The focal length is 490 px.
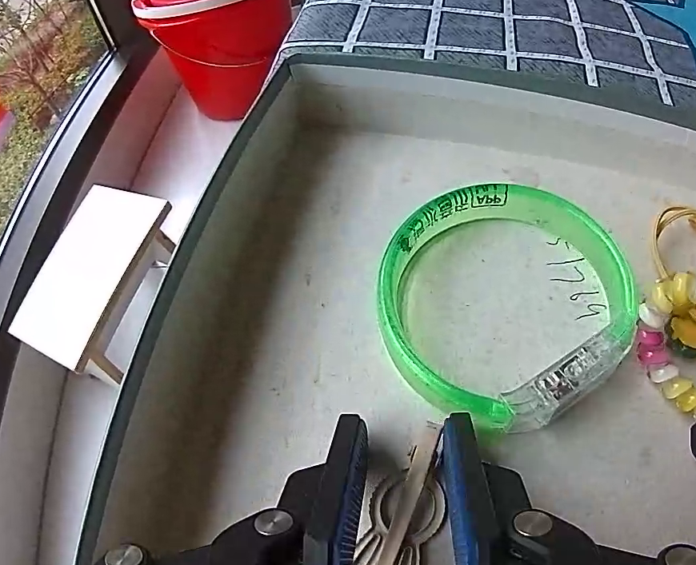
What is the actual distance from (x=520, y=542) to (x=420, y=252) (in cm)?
9.9

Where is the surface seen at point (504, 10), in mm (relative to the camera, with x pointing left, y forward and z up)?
(-83, 236, 154)

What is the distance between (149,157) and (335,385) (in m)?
1.059

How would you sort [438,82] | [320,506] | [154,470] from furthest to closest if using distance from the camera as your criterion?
[438,82], [154,470], [320,506]

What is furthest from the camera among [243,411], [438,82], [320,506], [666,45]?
[666,45]

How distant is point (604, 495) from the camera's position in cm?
11.2

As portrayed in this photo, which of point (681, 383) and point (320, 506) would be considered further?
point (681, 383)

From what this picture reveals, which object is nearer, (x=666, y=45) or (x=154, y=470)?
(x=154, y=470)

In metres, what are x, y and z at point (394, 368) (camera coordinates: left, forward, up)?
(-0.013, 0.139, -0.024)

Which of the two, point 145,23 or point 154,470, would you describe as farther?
point 145,23

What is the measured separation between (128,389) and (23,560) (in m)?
0.822

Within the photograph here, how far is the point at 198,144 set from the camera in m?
1.037

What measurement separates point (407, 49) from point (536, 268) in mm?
136

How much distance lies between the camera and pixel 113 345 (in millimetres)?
745

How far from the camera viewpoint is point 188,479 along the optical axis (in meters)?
0.128

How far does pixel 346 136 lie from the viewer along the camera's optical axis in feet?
0.615

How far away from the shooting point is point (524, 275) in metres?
0.146

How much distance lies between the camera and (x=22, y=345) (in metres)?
0.672

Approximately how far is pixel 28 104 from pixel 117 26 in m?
0.316

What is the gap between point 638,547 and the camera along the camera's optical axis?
10.3cm

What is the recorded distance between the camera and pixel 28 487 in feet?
2.139

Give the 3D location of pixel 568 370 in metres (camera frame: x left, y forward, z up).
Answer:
(-0.058, 0.121, -0.023)

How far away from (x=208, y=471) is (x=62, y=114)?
1.003m
